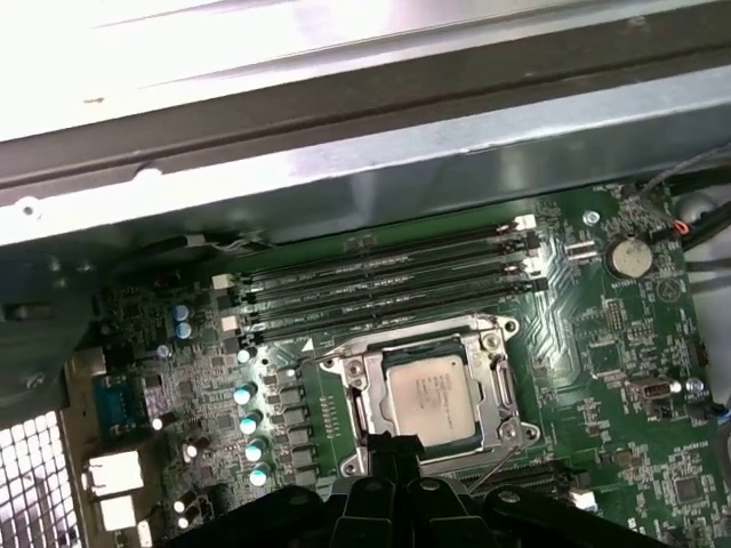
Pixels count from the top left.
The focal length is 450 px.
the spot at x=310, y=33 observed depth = 25.8 cm.
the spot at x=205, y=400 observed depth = 23.1 cm.
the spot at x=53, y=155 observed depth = 8.2 cm.
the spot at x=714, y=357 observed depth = 24.5 cm.
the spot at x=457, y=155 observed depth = 8.5 cm.
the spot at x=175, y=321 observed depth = 23.1 cm.
